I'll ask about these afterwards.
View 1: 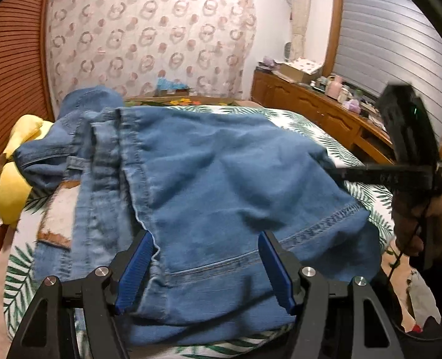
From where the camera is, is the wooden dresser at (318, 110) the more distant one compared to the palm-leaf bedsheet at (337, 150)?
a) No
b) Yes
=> b
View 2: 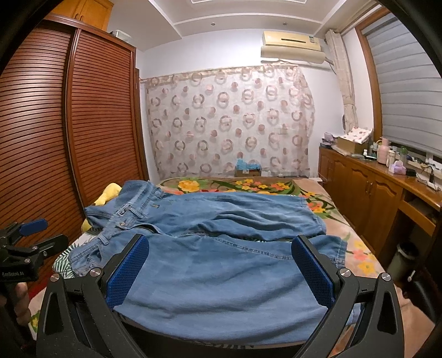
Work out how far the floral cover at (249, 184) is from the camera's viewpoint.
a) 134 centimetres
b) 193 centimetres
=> a
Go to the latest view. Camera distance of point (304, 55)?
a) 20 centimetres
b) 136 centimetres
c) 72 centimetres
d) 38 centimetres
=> b
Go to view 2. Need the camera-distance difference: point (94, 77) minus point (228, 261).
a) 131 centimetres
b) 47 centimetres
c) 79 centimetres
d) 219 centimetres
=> b
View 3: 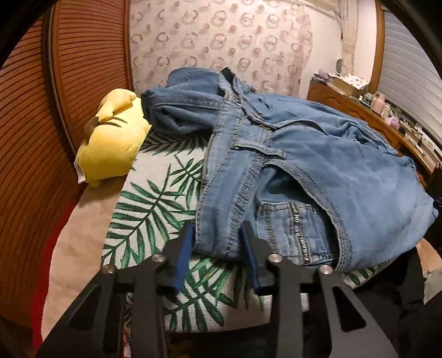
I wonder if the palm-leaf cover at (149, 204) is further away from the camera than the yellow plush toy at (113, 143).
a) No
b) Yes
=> a
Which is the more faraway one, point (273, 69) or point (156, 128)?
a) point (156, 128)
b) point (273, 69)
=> b
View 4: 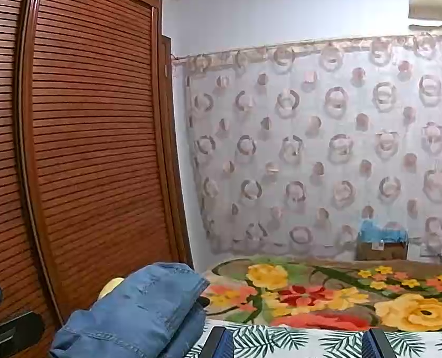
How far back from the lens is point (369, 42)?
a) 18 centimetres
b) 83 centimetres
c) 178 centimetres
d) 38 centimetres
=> c
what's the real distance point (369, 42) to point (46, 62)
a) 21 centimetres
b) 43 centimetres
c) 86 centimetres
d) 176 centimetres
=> d
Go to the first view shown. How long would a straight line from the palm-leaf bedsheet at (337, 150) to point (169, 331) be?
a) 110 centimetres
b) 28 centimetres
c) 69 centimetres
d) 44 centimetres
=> d
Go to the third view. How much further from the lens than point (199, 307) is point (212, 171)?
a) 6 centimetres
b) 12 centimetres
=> a
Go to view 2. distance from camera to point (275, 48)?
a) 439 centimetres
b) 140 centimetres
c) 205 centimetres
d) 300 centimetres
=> b
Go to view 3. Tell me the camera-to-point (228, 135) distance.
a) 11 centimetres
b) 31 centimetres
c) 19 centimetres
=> c
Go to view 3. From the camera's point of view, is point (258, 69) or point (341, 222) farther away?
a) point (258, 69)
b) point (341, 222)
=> a
